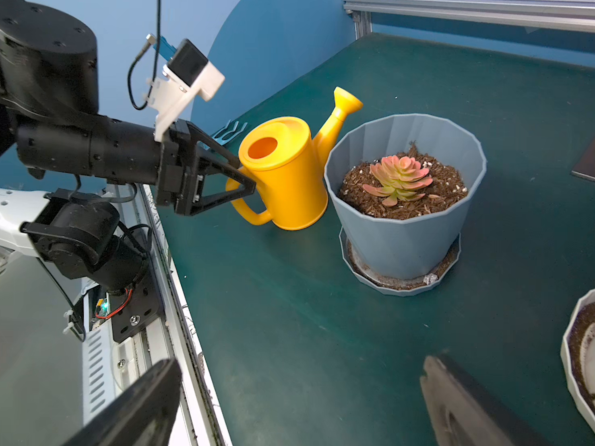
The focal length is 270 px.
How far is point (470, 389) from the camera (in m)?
0.07
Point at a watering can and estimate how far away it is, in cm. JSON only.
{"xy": [282, 159], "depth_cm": 32.3}
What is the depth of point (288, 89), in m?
0.72
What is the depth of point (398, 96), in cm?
55.3
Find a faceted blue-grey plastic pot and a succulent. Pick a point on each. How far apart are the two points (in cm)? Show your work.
Faceted blue-grey plastic pot: pixel (402, 247), depth ≈ 24.1 cm
Succulent: pixel (399, 173), depth ≈ 27.6 cm
Gap in the image plane ≈ 6.8 cm
Depth gap = 27.6 − 24.1 = 3.5 cm
Total distance = √(gap in the image plane² + depth gap²) = √(6.8² + 3.5²) = 7.6 cm
